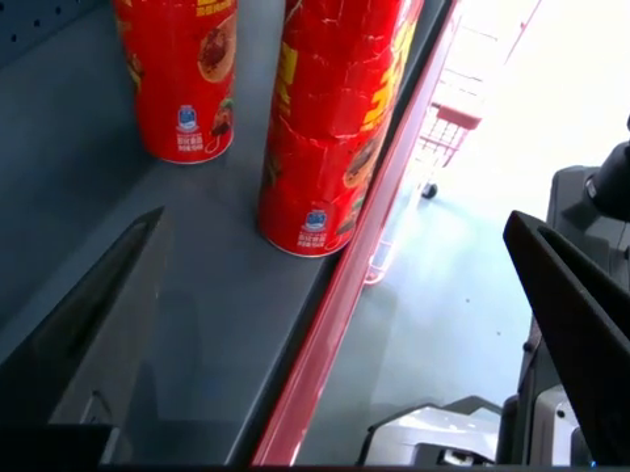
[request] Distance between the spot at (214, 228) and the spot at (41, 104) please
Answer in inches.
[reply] 6.7 inches.
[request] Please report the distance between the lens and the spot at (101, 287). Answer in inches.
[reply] 3.5 inches.
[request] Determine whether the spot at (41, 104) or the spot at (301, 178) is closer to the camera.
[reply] The spot at (301, 178).
